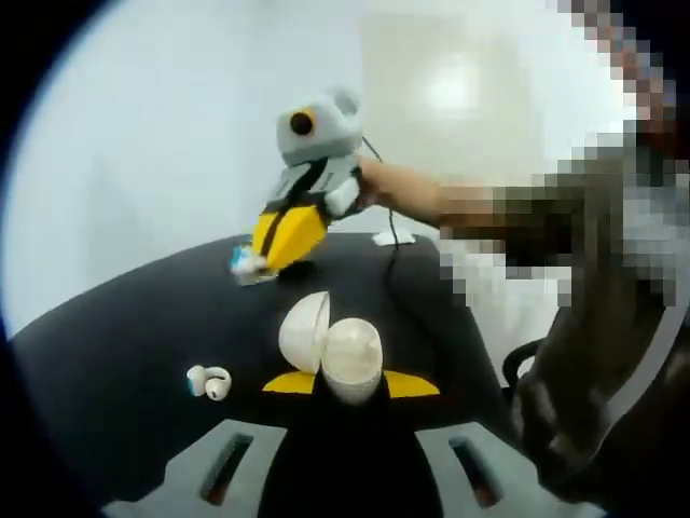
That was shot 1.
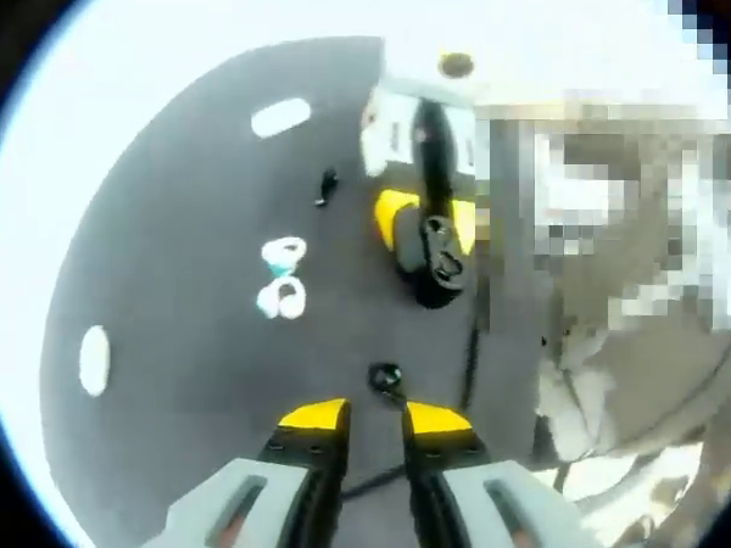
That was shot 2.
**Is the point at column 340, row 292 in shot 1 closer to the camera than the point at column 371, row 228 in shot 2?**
No.

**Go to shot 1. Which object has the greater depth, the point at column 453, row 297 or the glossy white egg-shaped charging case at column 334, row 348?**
point at column 453, row 297

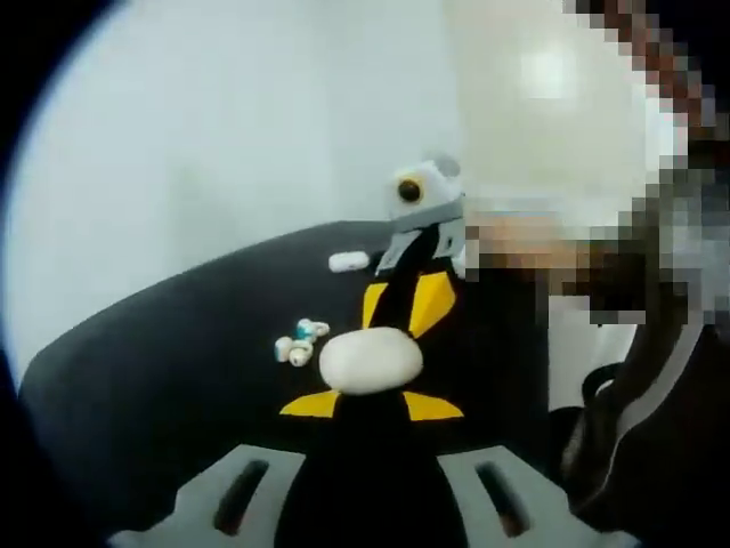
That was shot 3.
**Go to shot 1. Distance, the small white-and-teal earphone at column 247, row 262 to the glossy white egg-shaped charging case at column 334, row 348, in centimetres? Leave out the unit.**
7.4

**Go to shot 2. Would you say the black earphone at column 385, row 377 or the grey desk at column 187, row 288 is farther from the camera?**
grey desk

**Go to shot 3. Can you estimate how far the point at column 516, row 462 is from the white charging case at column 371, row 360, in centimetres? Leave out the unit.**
9.1

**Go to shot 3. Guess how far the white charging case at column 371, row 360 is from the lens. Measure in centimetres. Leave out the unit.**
12.6

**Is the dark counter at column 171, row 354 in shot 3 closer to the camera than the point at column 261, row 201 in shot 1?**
Yes.

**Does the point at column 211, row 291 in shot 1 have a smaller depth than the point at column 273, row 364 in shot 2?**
No.

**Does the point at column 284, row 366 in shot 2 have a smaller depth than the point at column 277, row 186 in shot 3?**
Yes.

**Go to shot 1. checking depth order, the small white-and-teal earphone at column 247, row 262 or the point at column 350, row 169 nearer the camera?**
small white-and-teal earphone at column 247, row 262

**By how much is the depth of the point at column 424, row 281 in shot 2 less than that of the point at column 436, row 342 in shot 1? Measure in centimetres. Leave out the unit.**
2.5

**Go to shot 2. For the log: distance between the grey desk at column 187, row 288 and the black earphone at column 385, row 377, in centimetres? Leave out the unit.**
16.0

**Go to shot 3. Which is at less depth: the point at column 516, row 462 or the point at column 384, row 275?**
point at column 516, row 462

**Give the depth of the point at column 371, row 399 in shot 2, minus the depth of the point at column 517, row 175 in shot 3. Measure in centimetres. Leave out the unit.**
-42.2

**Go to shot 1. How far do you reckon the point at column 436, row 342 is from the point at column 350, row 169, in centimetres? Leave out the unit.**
15.3

